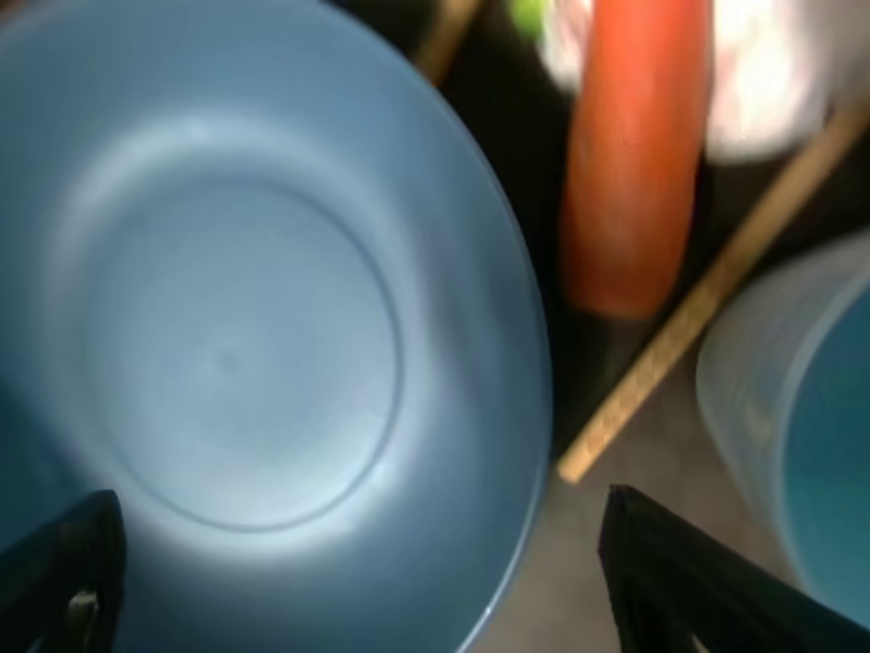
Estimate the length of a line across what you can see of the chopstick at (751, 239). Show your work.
Real size: about 11.3 cm
Opposite edges: (560, 475), (862, 103)
Apparent size = sqrt((862 - 560)^2 + (475 - 103)^2) = 479 px
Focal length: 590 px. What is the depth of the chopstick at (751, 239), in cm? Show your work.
Depth = focal length * real size / apparent size = 590 * 11.3 / 479 = 13.9 cm
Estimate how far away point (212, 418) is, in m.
0.194
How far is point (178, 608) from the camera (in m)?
0.188
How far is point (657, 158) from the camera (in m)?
0.131
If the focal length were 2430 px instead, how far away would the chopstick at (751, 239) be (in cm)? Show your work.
Depth = focal length * real size / apparent size = 2430 * 11.3 / 479 = 57.3 cm
